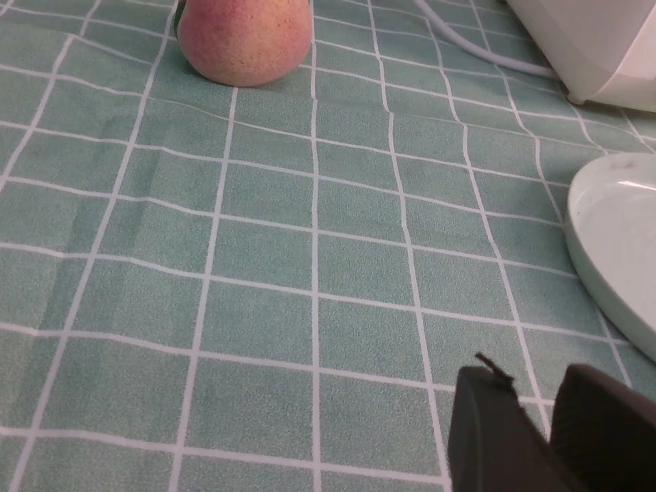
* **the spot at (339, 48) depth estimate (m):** 0.43
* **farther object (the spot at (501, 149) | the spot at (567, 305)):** spot at (501, 149)
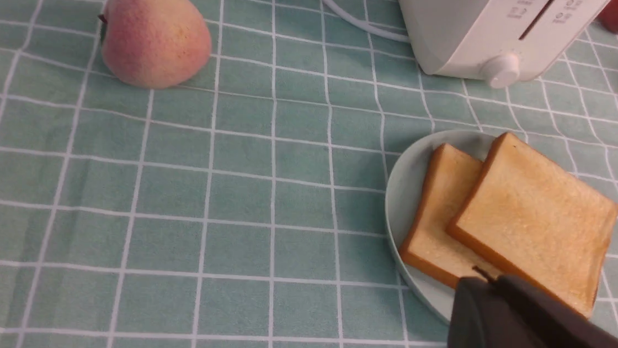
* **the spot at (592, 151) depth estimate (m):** 0.51
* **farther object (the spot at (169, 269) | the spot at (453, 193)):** spot at (453, 193)
